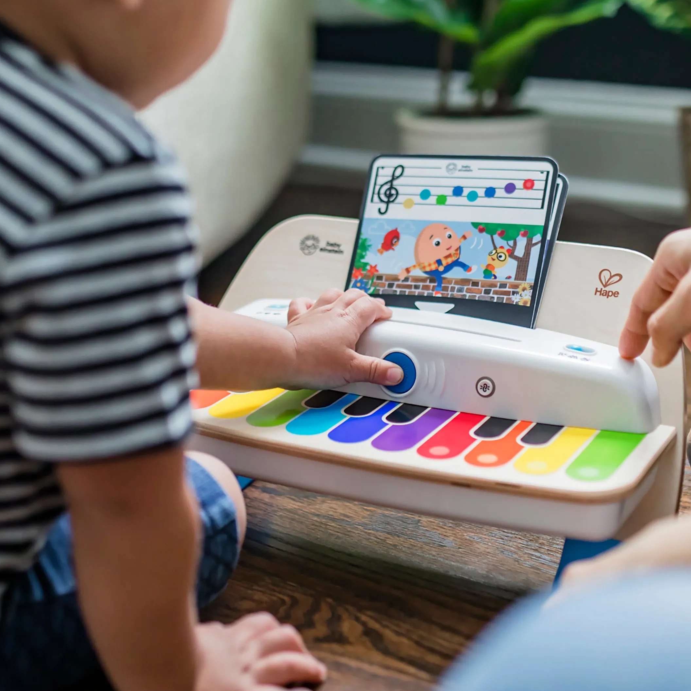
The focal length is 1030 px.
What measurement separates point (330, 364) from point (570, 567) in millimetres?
290

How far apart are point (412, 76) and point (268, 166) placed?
0.63 meters

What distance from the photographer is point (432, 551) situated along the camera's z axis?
0.66 m

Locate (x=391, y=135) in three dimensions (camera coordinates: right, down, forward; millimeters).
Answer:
(86, -394, 1932)

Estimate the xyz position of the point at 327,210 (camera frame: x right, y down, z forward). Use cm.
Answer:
(-3, -21, 165)

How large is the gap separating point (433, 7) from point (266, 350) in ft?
3.07

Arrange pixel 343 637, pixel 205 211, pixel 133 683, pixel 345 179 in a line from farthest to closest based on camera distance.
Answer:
1. pixel 345 179
2. pixel 205 211
3. pixel 343 637
4. pixel 133 683

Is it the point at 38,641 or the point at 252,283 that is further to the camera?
the point at 252,283

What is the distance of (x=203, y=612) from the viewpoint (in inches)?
23.2

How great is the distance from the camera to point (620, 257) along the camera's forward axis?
661 mm

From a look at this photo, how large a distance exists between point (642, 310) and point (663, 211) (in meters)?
1.12

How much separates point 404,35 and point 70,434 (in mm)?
1663

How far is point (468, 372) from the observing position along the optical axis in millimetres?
627

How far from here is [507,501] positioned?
0.54 meters

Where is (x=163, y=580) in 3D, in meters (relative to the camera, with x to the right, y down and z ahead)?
(-0.07, 0.09, 0.41)

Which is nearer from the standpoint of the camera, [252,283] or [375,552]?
[375,552]

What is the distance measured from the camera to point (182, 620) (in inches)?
16.9

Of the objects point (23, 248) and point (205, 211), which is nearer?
point (23, 248)

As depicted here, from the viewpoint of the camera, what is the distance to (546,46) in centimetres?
176

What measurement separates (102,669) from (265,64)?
3.08ft

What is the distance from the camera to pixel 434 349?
638mm

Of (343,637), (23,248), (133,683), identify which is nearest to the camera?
(23,248)

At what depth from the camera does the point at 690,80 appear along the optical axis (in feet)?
5.46
